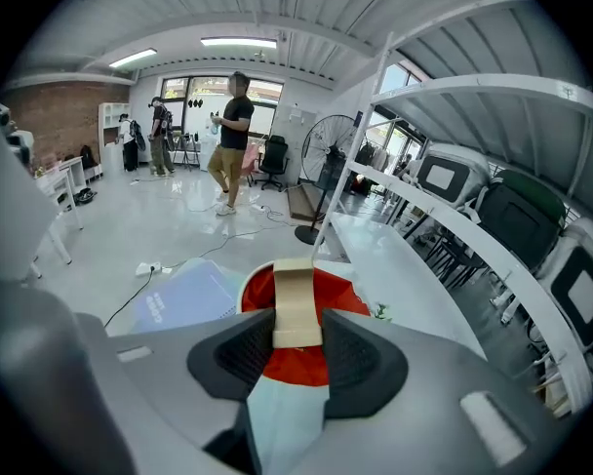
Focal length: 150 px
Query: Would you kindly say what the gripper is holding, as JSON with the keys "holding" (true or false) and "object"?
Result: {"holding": true, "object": "tan block"}
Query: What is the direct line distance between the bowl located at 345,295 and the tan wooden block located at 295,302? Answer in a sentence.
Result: It comes to 0.14 m.
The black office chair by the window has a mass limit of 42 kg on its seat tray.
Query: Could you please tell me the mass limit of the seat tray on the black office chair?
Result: 42 kg
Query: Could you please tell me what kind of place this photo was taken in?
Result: A bright indoor workshop or office
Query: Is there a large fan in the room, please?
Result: Yes, there is.
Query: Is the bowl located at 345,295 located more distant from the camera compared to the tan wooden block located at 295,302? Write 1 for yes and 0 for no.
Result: 1
